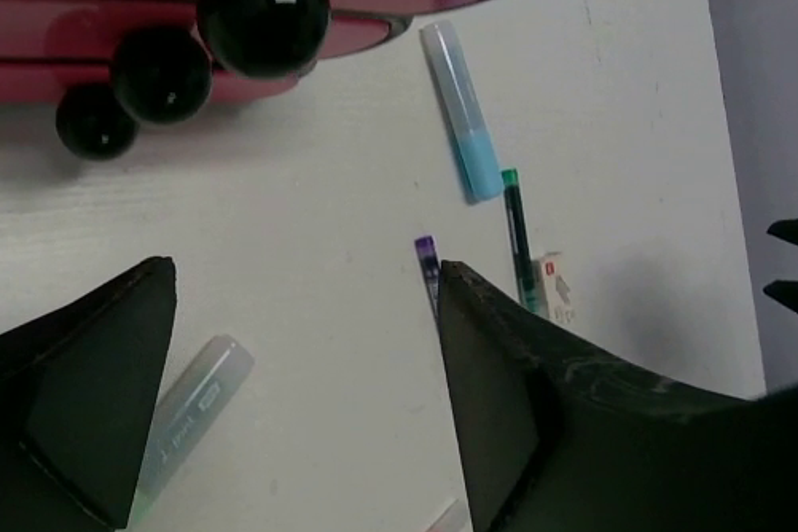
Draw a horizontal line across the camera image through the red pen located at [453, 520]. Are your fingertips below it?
No.
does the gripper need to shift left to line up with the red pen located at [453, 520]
no
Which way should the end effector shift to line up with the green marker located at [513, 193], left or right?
For the green marker located at [513, 193], it's right.
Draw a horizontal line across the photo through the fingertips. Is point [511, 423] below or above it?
Point [511, 423] appears below the fingertips in the photo.
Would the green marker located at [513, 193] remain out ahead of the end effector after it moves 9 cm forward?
yes
